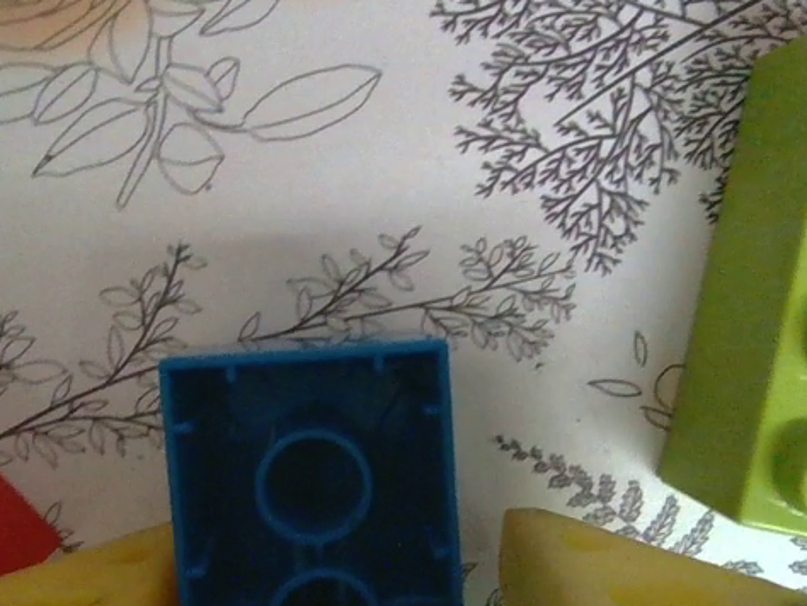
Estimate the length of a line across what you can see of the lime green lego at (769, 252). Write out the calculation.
True size ≈ 6.4 cm
Edges: (769, 55), (769, 528)
Apparent size = 528 − 55 = 473 px
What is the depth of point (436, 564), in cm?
7.8
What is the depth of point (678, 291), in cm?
9.7
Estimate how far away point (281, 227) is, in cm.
9.4
